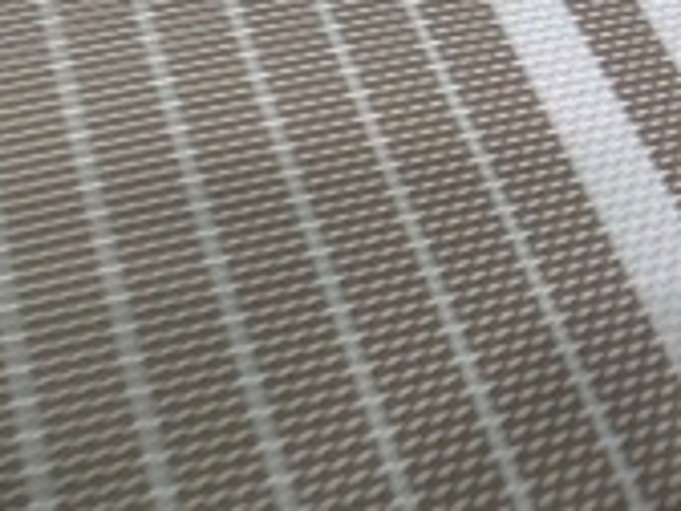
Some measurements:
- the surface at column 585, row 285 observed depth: 0.11 m
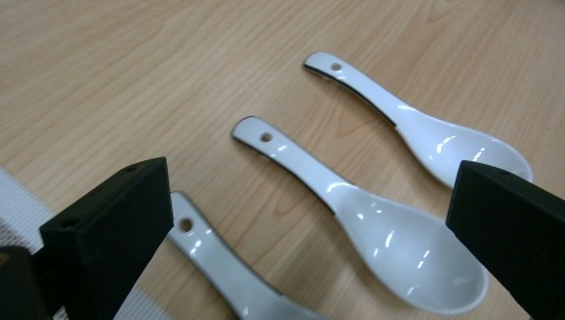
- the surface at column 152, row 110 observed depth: 0.16 m
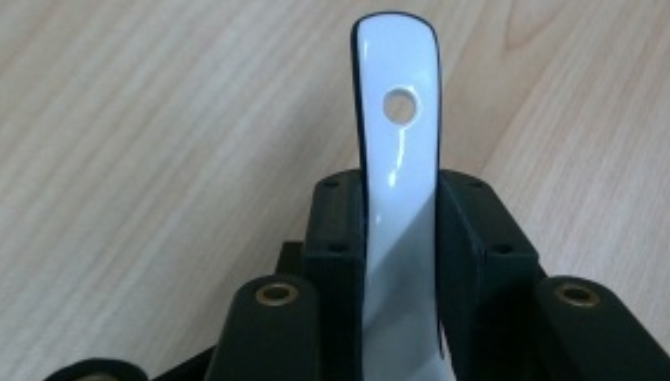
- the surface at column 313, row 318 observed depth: 0.07 m
